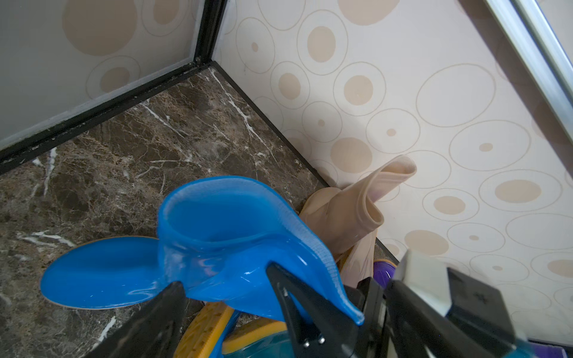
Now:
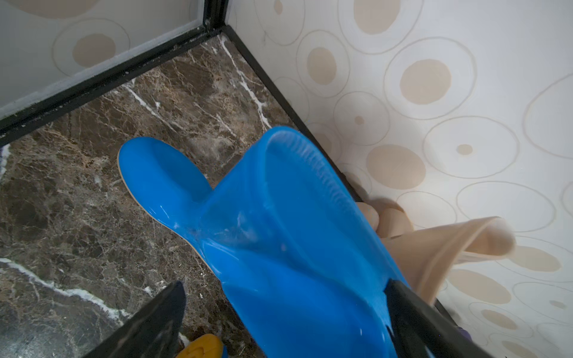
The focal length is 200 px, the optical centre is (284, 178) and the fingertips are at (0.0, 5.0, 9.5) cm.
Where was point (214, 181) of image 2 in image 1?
[216, 174]
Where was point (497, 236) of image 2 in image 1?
[406, 165]
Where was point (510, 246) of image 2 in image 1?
[413, 169]
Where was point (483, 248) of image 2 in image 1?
[400, 173]
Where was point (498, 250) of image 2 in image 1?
[408, 172]
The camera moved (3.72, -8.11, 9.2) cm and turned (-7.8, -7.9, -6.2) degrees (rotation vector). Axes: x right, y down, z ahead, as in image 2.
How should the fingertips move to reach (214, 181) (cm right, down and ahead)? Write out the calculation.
In image 1: (216, 174)
Lens distortion: small
Without the rotation = (216, 174) rotated by (7.8, 7.9, 6.2) degrees = (247, 141)
Disparity in y = 141 − 181 = -40 px
Pixels from centre = 141 − 178 = -37 px
Depth = (focal length × move down − pixels from centre × move ahead) ÷ disparity = (200 × (-8.11) − (-37) × 9.2) ÷ (-40) = (-1622 − (-340.4)) ÷ (-40) = -1281.6 ÷ (-40) = 32.0 cm
Right of the camera = (x − centre x) × depth ÷ focal length = (214 − 284) × 32.0 ÷ 200 = -11.2 cm
Down from the camera = (y − centre y) × depth ÷ focal length = (181 − 178) × 32.0 ÷ 200 = 0.5 cm
From the fingertips = (right, down, depth) − fingertips = (-11.2, 0.5, 32.0) − (0.0, 5.0, 9.5) = (-11.2, -4.5, 22.5) cm
Between the fingers? no
